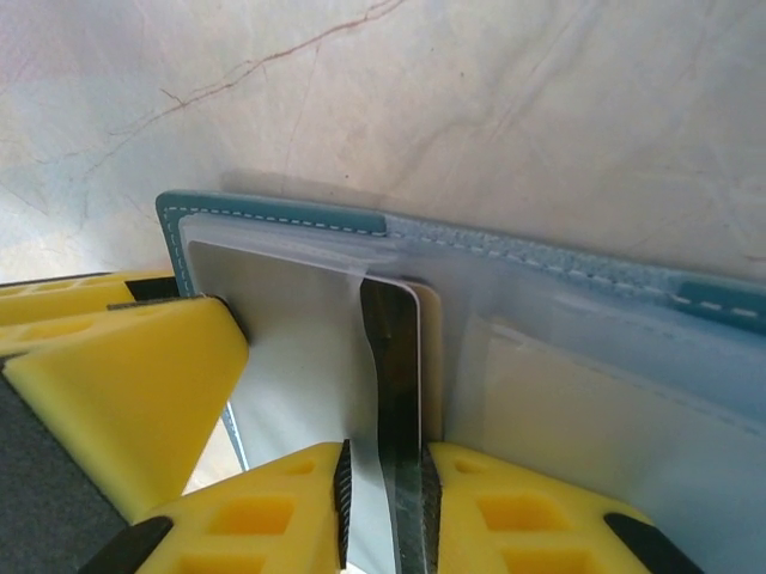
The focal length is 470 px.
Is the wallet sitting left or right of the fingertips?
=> Right
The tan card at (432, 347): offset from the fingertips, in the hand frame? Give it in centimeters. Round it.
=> Right: 1 cm / up: 3 cm / back: 0 cm
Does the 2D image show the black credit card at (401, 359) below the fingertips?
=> No
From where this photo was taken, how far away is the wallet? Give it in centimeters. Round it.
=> 7 cm
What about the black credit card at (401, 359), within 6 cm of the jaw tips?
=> Yes
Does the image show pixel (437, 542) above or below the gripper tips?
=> Below
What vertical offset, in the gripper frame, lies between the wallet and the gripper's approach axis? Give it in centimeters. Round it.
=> Up: 3 cm
